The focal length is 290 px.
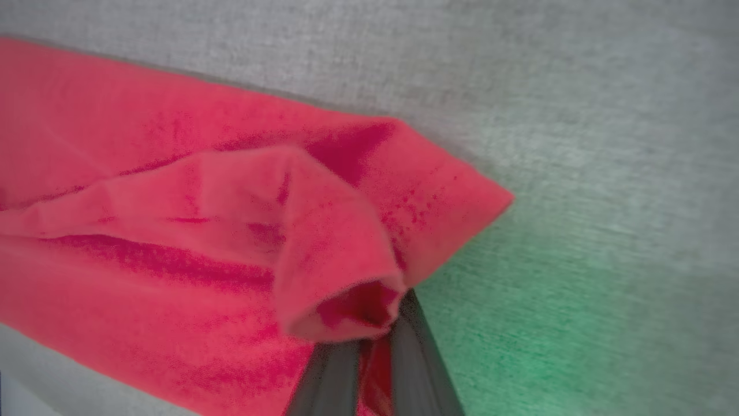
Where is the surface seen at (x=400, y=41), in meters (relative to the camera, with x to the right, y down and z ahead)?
(0.009, -0.047, 0.080)

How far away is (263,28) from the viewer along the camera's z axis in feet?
0.29

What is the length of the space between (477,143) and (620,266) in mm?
51

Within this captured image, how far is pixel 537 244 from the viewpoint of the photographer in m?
0.08

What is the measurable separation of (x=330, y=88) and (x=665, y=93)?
90 mm

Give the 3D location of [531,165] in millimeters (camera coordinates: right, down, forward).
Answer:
(44, -11, 77)

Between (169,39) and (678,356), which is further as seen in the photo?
(169,39)

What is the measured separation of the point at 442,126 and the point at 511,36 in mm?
30

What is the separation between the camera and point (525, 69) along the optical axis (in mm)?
75

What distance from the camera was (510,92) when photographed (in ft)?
0.25

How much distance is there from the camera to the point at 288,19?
8.5 cm

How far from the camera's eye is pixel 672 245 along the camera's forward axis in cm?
7.2

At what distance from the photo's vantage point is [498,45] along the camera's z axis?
7.6 centimetres

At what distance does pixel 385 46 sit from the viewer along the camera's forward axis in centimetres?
8.1

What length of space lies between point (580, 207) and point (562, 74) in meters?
0.04

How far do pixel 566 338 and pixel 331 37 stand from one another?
112 mm

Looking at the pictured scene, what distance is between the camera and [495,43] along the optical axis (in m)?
0.08

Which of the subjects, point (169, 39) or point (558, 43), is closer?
point (558, 43)

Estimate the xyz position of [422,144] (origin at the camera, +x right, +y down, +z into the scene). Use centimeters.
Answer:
(1.5, -1.7, 7.9)

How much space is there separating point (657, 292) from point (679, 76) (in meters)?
0.06
